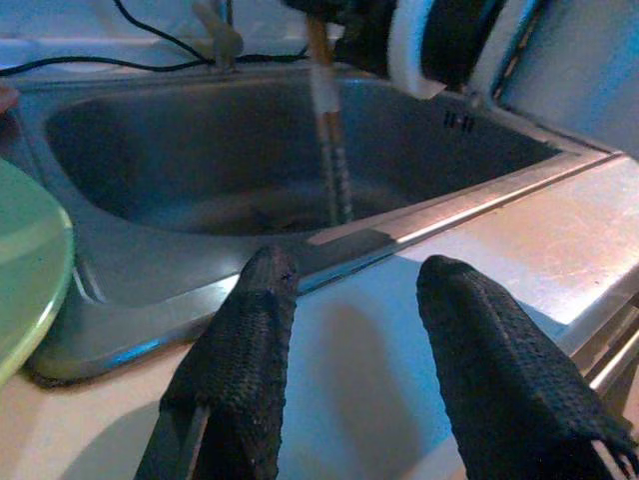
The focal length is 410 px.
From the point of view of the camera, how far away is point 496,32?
11.1 cm

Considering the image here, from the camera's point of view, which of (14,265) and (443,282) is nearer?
(443,282)

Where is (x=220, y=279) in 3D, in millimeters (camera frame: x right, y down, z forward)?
(-39, 14, 153)

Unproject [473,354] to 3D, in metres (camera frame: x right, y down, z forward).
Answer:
(0.026, 0.019, 0.068)

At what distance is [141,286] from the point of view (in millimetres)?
155

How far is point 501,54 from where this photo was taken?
0.112 meters

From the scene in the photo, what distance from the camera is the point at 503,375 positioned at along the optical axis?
6.0cm

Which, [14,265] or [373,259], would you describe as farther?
[373,259]

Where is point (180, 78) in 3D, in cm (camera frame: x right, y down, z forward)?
(-16.7, -19.2, 47.2)

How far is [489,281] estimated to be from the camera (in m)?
0.080

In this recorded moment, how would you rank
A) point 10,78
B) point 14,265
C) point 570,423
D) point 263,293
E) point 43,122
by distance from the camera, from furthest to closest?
1. point 10,78
2. point 43,122
3. point 14,265
4. point 263,293
5. point 570,423

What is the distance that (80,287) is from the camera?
0.144m

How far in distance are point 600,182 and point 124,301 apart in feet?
1.073

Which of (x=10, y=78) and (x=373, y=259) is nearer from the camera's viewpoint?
(x=373, y=259)

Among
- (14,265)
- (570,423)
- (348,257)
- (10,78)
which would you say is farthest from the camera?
(10,78)

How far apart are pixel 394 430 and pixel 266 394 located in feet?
0.212

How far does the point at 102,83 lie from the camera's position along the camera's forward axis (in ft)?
1.371

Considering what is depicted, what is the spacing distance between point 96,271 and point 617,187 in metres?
0.340

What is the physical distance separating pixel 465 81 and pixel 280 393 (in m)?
0.108

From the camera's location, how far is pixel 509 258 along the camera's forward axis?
0.656 ft

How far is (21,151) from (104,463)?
0.846 ft

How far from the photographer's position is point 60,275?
0.439 feet

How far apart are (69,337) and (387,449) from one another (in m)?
0.102
